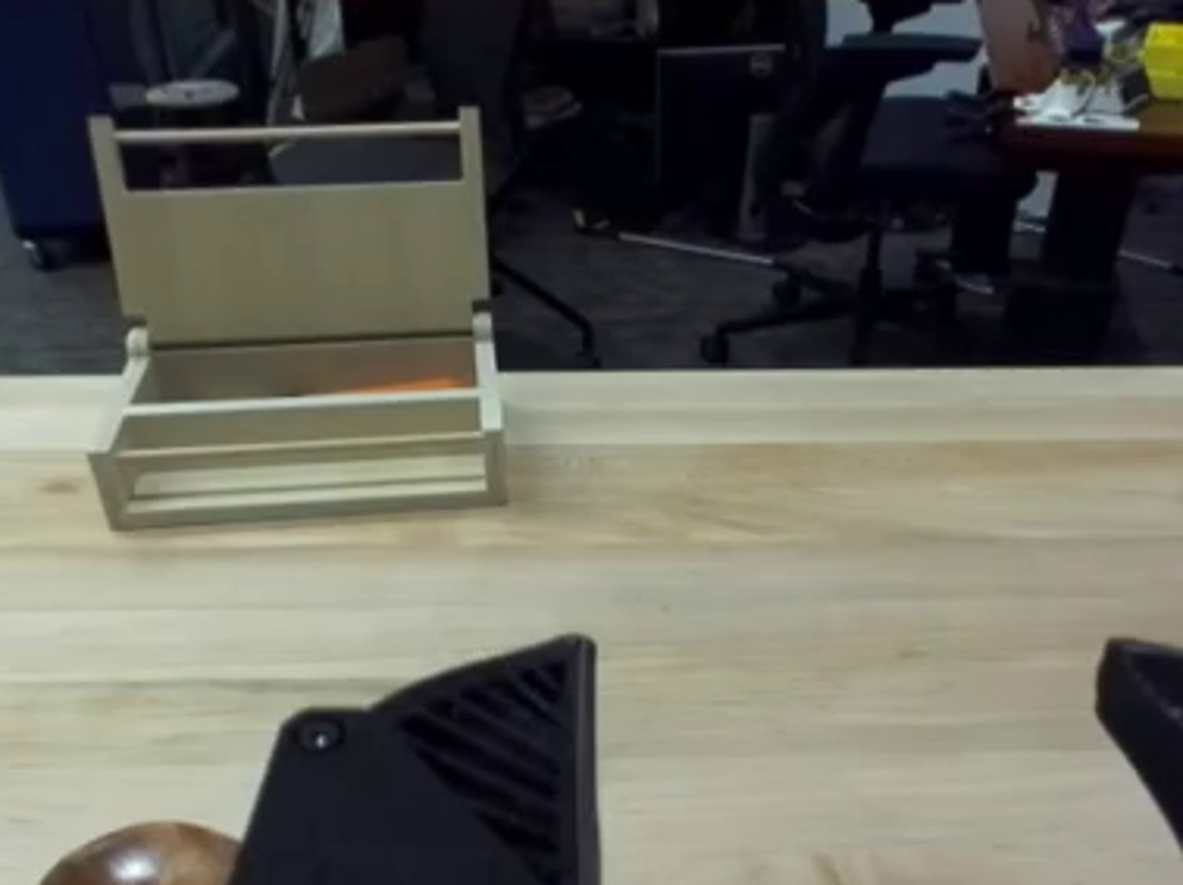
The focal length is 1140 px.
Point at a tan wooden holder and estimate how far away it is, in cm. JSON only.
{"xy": [286, 429], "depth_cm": 54.3}
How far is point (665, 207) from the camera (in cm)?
346.8
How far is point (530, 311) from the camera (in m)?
2.847
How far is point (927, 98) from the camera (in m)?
2.356
